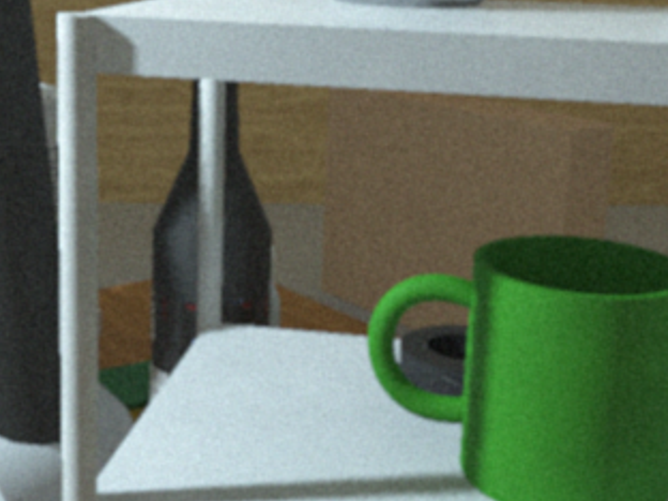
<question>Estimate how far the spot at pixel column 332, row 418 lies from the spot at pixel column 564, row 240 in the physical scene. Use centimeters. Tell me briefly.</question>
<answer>Roughly 11.6 centimetres.</answer>
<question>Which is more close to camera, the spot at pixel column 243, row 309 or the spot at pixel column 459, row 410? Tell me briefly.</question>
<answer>Closer: the spot at pixel column 459, row 410</answer>
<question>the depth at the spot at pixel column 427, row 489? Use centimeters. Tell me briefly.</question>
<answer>About 40.5 centimetres from the camera.</answer>
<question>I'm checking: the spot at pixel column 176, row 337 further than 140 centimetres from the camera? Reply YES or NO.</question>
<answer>NO</answer>
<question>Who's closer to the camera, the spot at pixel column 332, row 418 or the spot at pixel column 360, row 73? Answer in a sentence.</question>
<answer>That would be the spot at pixel column 360, row 73.</answer>
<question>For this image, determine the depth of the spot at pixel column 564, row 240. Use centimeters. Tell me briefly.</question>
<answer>Close to 43.5 centimetres.</answer>
